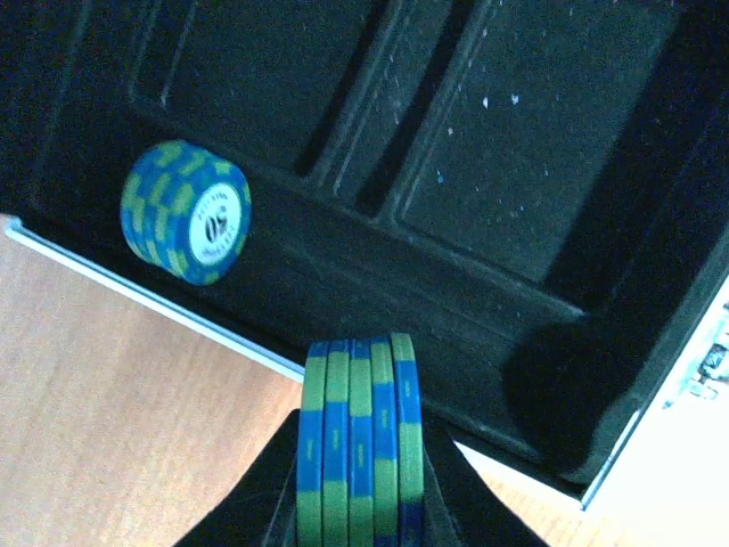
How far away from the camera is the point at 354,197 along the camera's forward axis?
0.470 feet

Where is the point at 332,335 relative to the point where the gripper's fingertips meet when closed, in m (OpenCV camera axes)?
(-0.010, -0.015, 0.053)

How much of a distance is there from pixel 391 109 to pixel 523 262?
0.065 m

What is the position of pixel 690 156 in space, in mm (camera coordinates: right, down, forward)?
(92, -33, 122)

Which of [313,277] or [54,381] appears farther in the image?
[54,381]

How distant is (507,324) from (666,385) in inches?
1.73

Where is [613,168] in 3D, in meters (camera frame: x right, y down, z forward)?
(0.078, -0.033, 0.136)

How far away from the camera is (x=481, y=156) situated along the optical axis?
14.3 cm

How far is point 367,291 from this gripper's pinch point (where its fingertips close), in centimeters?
5.9

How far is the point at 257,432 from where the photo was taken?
0.576ft

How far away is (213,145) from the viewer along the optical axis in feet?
0.471

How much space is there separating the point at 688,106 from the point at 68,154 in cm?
18.8

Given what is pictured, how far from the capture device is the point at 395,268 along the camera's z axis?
0.143 m

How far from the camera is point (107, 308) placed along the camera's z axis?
180mm

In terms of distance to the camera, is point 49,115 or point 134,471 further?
point 134,471

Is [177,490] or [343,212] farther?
[177,490]

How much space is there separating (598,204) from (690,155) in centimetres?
2.6

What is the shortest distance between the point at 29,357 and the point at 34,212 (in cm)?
8.1

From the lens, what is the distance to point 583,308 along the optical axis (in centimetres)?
13.2

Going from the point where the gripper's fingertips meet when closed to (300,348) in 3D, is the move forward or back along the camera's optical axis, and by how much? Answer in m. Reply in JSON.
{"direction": "forward", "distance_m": 0.048}

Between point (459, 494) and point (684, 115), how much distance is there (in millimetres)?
130

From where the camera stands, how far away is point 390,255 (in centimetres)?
14.3

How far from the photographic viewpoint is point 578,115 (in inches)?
5.38

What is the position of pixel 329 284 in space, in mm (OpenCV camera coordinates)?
(-10, 3, 149)

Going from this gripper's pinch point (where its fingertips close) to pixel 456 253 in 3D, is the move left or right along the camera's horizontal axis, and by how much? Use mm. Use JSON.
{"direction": "right", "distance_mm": 28}
